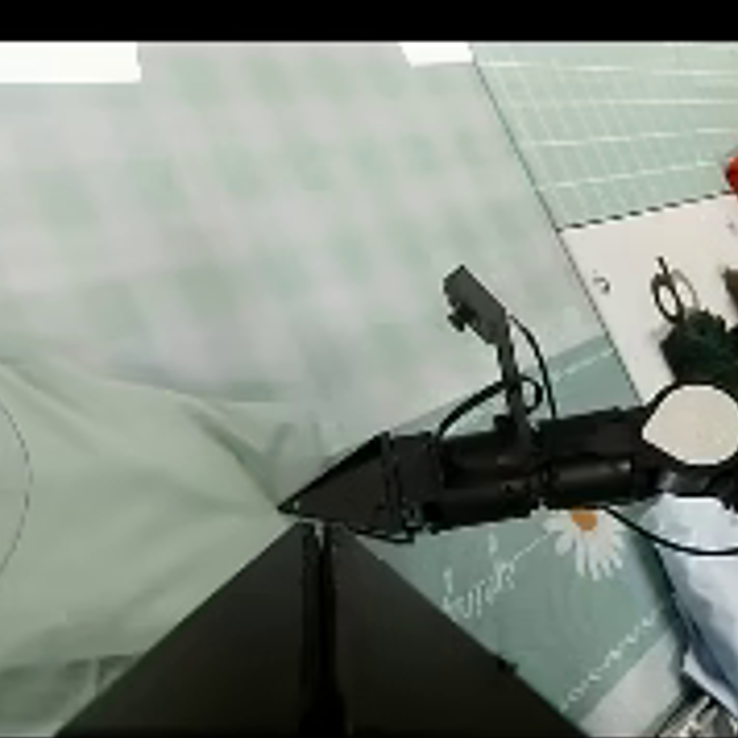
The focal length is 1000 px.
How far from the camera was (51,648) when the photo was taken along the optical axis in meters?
0.50

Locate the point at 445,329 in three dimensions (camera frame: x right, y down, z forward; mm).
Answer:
(64, -33, 832)

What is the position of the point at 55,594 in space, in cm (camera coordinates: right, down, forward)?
(-16.3, 11.8, 51.1)

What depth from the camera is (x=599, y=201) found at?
1.12 meters

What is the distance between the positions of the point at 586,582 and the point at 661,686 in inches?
4.57

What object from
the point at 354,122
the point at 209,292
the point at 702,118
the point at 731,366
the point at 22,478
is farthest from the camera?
the point at 702,118

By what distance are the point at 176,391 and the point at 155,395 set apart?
0.054 ft

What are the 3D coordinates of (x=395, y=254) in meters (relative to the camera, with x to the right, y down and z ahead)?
(0.022, -0.094, 0.824)

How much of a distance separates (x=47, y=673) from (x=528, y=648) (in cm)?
38.7

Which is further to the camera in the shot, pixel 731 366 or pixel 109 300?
pixel 731 366

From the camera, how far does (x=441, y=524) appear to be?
2.052ft

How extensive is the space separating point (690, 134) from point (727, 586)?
2.346ft

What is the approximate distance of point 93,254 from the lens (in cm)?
61.2

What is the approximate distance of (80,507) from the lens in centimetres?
54.0

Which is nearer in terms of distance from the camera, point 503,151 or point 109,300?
point 109,300

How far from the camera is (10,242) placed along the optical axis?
1.884 feet

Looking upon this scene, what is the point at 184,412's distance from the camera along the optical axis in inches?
24.19

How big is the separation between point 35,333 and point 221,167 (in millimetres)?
219

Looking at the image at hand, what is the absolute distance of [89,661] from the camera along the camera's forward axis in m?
0.51

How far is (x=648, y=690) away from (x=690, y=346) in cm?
39.9

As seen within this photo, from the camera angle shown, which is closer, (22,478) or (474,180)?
(22,478)

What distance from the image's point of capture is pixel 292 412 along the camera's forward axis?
0.68 m

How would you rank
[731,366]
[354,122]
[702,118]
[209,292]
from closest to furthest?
[209,292] → [354,122] → [731,366] → [702,118]
